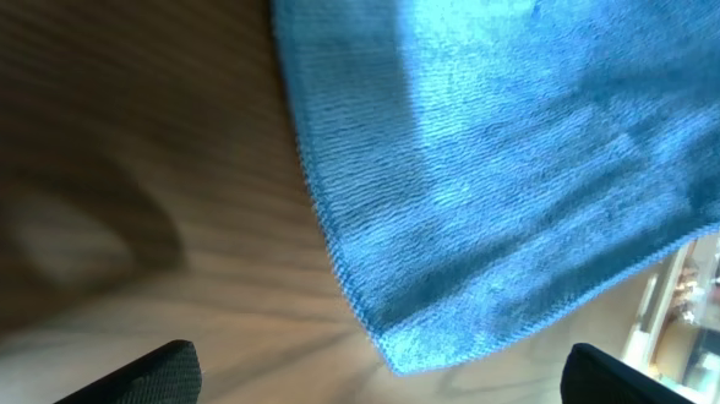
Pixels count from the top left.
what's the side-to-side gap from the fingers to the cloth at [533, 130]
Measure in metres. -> 0.08 metres right
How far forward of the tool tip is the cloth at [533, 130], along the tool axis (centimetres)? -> 12 centimetres
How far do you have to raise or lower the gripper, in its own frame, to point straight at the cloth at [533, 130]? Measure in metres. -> 0.03 metres up
